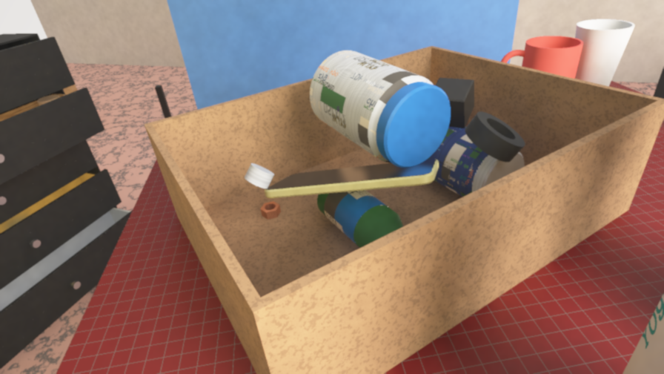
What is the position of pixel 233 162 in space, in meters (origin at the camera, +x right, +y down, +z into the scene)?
(-0.119, -0.030, 0.484)

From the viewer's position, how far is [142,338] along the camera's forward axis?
33.7cm

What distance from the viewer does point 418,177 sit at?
32.8 centimetres

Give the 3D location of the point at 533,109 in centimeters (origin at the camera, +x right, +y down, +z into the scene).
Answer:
(23.4, -9.0, 46.9)

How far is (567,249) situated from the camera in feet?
1.241

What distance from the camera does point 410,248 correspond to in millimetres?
243

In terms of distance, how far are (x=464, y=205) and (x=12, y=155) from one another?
4.256ft

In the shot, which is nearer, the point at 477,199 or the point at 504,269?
the point at 477,199

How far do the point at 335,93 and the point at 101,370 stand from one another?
30.2cm

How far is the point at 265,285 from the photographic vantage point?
1.219 ft

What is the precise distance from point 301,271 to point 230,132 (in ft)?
0.614

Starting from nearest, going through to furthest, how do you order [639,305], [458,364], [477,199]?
[477,199], [458,364], [639,305]

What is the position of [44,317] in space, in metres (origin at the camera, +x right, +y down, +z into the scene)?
(-0.894, 0.406, 1.250)

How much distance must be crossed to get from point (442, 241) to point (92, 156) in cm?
154.0

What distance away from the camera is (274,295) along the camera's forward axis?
20.4 cm

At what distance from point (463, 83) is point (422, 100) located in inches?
5.26

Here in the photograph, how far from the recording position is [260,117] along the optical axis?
478 millimetres

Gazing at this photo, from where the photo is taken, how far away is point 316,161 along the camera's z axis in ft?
1.802

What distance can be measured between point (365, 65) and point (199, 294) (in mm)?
262

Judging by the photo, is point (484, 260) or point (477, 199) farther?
point (484, 260)

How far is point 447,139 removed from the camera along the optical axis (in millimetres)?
442

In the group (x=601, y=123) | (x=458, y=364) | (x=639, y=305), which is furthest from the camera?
(x=601, y=123)
